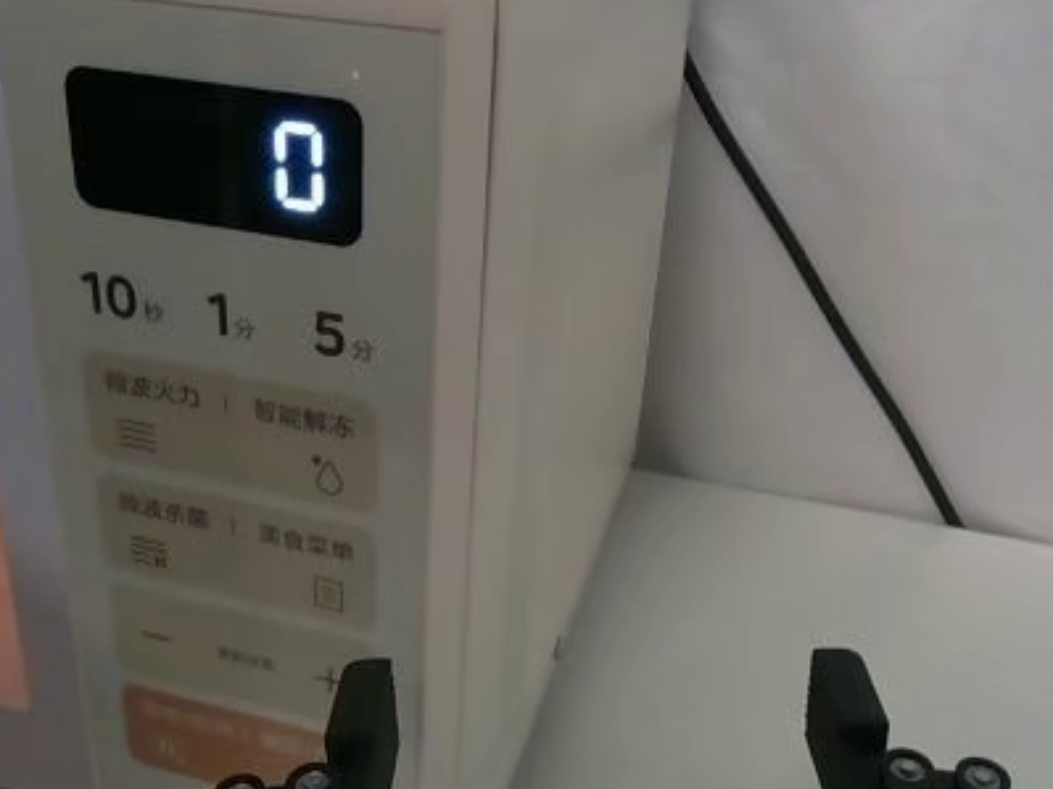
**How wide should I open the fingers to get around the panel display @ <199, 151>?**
0.9 inches

